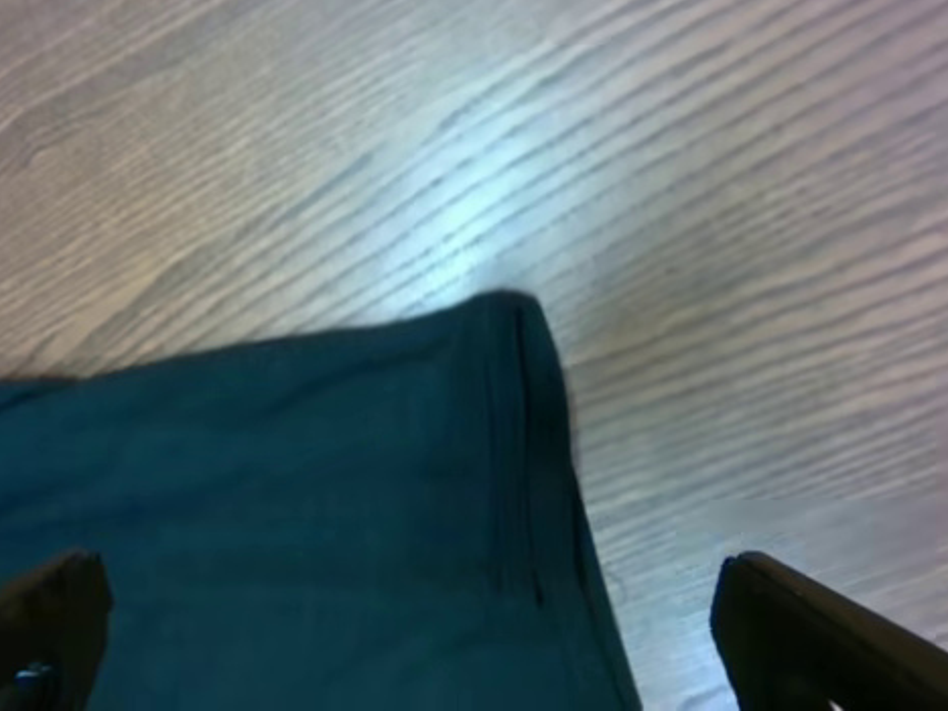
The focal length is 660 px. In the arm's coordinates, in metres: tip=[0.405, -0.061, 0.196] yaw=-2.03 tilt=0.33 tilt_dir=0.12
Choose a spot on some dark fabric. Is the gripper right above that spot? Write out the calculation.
Dark fabric: at (315, 488)
Where the gripper would land: (495, 353)
Gap right in the image: about -0.085 m
Gap up in the image: about -0.070 m
Image right, in the arm's axes = (cos(yaw), sin(yaw)) = (cos(-2.03), sin(-2.03)) = (-0.443, -0.896)
Image up, in the arm's axes = (-sin(yaw), cos(yaw)) = (0.896, -0.443)
Move = gap right * image right + gap up * image up = -0.085 * (-0.443, -0.896) + (-0.070) * (0.896, -0.443) = (-0.025, 0.107) m
Target = tip + move = (0.405, -0.061) + (-0.025, 0.107) = (0.380, 0.046) m
Length of the move = sqrt((-0.025)^2 + 0.107^2) = 0.110 m
Lined up (within 0.02 m)? 0.110 >= 0.02, so no
